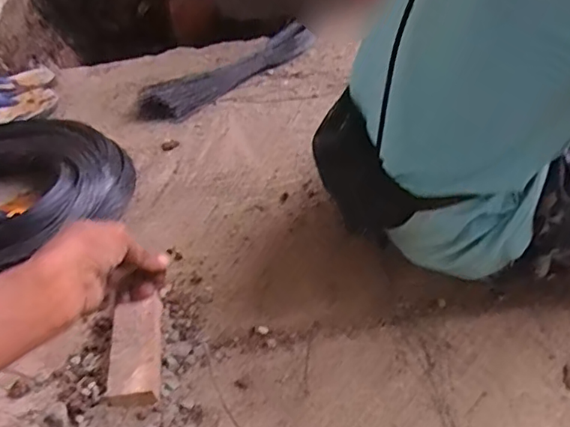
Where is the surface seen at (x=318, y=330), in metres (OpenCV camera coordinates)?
(0.042, 0.148, 0.703)

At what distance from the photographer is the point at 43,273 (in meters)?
0.381

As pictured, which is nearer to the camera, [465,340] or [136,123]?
[465,340]

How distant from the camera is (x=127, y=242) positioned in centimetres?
43.8

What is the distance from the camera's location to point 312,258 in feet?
2.546

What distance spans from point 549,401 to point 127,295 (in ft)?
1.540

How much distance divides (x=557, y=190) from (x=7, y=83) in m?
0.972

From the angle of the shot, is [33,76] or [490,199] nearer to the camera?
[490,199]

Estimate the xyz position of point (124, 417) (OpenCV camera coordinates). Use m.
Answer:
(-0.179, 0.228, 0.621)

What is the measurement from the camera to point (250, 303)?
731 mm

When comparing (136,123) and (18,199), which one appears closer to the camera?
(18,199)

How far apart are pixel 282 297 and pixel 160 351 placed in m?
0.171

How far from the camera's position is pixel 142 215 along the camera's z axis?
33.33 inches

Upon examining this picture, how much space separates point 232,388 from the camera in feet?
2.137

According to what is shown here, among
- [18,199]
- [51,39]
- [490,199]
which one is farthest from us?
[51,39]

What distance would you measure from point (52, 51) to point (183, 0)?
0.589 meters

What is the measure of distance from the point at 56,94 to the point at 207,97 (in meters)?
0.288

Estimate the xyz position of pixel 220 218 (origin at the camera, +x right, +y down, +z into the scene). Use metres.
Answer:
(-0.098, 0.007, 0.842)

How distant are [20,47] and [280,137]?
0.915 metres

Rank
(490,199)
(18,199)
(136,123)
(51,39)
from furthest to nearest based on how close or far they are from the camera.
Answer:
(51,39)
(136,123)
(18,199)
(490,199)

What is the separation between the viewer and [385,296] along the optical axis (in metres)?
0.720

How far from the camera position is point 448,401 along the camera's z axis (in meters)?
0.625

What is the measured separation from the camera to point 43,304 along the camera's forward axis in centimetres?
37.1
